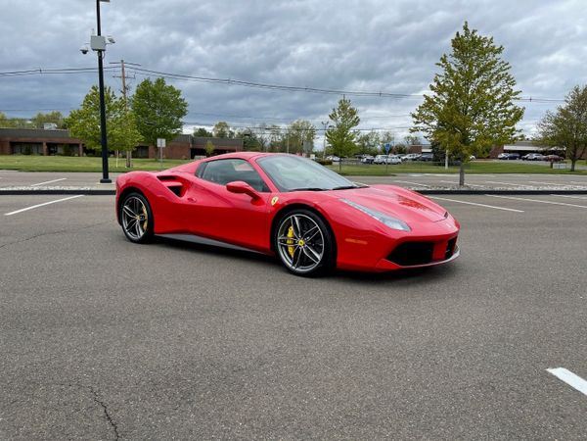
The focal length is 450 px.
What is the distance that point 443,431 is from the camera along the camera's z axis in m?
2.02

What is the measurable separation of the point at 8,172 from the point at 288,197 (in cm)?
2446

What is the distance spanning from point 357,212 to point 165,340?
2.14 meters

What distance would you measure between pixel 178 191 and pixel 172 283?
1.74m

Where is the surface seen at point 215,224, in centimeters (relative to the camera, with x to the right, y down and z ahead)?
(-90, 5, 520)

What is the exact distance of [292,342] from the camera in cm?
295

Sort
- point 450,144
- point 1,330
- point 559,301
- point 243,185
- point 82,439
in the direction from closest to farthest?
1. point 82,439
2. point 1,330
3. point 559,301
4. point 243,185
5. point 450,144

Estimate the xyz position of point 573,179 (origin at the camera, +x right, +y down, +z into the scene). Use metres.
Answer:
(17.87, -2.59, 28.80)

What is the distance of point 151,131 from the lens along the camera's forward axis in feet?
198

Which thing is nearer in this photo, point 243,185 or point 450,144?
point 243,185

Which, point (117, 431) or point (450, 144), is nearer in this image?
point (117, 431)

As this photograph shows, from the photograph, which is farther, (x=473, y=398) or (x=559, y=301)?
(x=559, y=301)

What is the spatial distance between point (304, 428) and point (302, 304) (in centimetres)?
170

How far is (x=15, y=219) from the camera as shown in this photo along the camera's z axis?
7.96 meters

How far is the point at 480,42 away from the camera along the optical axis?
17906mm

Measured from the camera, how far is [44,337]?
298 cm

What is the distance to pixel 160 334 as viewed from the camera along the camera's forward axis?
10.0ft

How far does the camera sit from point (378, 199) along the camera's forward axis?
4.77 meters

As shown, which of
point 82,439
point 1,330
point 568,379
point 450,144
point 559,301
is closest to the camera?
point 82,439

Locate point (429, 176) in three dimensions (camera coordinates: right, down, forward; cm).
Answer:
(968, -309, 3203)

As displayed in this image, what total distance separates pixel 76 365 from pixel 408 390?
1.87 m

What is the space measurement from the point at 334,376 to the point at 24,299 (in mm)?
2750

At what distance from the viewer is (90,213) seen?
29.5 ft
